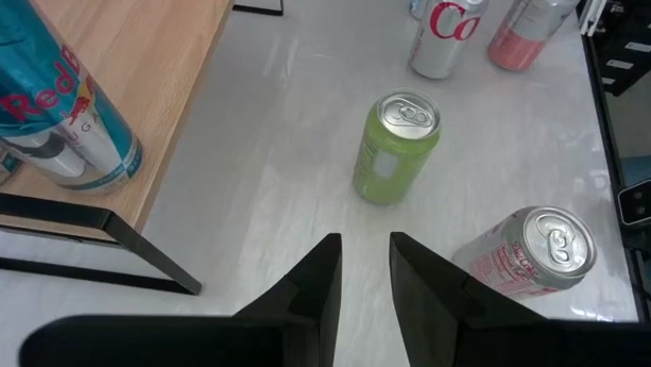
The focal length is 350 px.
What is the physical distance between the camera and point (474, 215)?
1.253 ft

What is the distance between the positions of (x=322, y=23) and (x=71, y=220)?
43.7 centimetres

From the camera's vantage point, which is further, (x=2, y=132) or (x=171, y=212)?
(x=171, y=212)

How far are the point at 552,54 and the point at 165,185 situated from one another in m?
0.567

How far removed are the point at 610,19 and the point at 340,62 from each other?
526 millimetres

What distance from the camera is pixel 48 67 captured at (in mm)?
144

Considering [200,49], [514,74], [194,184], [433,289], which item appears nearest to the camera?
[433,289]

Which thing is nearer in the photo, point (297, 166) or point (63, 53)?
point (63, 53)

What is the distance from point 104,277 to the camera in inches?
12.96

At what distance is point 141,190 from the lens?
21.3 centimetres

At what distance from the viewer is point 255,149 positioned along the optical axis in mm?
404

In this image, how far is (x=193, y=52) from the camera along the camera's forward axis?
266mm

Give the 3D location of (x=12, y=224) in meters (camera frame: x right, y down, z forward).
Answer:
(-0.182, 0.024, 0.201)

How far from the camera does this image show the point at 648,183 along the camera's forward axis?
0.354 m

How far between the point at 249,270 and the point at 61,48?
24.3 centimetres

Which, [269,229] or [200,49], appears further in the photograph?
[269,229]

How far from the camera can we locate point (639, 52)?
0.630 meters

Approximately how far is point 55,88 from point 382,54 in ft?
1.357

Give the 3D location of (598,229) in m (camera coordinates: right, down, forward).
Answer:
(0.312, 0.052, 0.383)

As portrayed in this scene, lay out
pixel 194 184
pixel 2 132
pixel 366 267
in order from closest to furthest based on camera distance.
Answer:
pixel 2 132, pixel 366 267, pixel 194 184

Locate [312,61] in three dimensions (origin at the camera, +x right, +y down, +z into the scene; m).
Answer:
(-0.017, -0.167, 0.472)

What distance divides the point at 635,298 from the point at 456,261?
0.195m

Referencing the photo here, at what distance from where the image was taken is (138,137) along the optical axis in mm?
229
